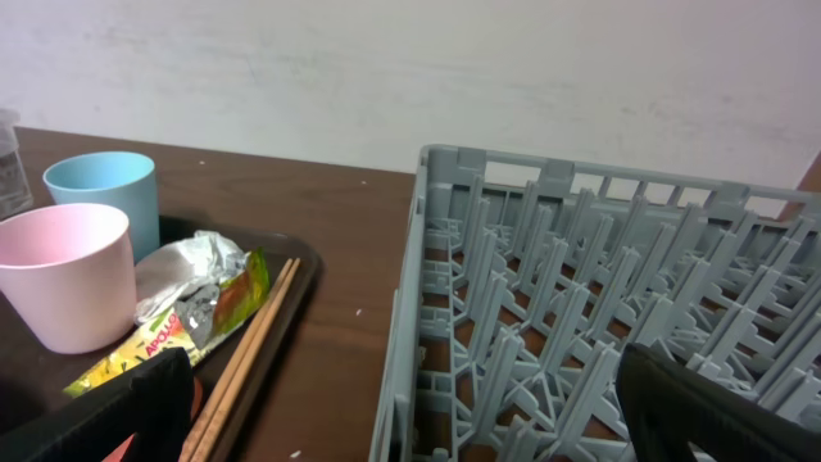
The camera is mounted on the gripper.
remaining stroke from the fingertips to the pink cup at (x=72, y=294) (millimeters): 133
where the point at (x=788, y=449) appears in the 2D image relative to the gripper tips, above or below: below
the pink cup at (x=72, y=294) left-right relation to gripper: left
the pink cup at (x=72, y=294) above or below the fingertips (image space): above
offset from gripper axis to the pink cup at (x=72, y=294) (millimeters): 200 to the left / 66 down
